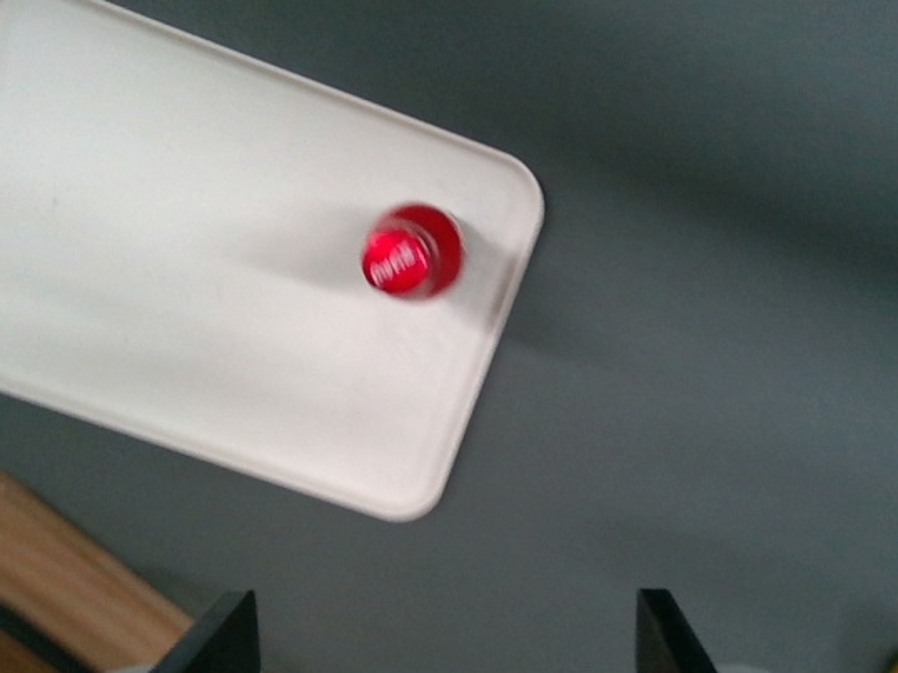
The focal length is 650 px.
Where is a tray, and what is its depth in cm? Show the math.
Location: (162, 201)
Edges: (143, 436), (266, 66)
Span in the image = sqrt((266 - 143)^2 + (436 - 66)^2) = 390 px
Physical span ≈ 27.0 cm
Depth = focal length * physical span / span in the image = 650 * 27.0 / 390 = 45.0 cm
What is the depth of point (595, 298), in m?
0.448
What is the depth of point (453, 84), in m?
0.414
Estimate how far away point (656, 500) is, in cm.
48.6
